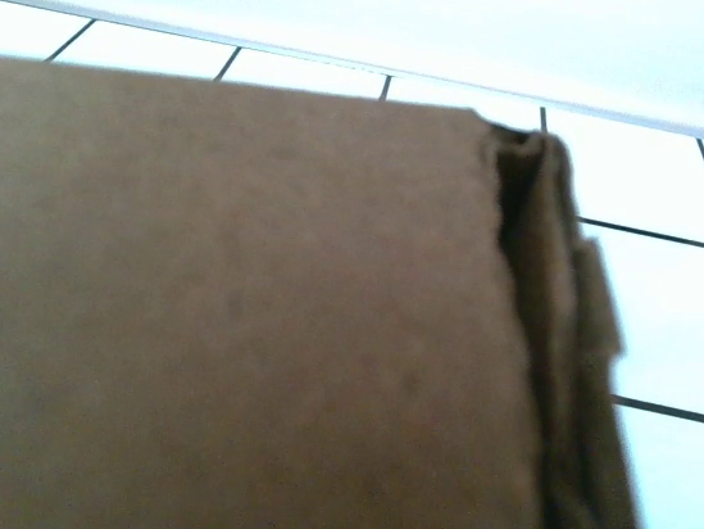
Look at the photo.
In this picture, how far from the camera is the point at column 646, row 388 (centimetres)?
20.0 centimetres
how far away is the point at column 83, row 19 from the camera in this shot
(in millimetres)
335 millimetres
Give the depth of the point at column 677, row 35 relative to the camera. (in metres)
0.311 metres
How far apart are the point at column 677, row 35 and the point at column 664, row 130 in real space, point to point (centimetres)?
5.7 centimetres
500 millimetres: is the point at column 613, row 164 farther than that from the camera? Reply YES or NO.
NO
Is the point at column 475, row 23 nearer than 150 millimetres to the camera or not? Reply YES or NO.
NO
